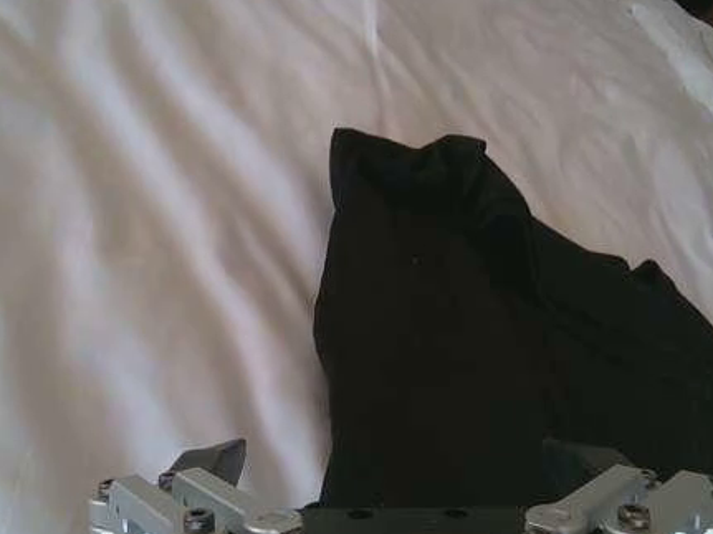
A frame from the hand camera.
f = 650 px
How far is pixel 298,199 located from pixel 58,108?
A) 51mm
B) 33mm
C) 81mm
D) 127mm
D) 127mm
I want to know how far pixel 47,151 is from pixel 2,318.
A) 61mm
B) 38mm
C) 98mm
C) 98mm
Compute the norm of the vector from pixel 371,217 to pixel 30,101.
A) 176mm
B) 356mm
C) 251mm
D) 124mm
A) 176mm
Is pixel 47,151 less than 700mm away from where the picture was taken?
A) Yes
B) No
A) Yes
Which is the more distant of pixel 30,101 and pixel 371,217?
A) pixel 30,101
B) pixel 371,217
B) pixel 371,217
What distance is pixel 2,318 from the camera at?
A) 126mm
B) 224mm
B) 224mm
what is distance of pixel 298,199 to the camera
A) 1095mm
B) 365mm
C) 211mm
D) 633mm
B) 365mm
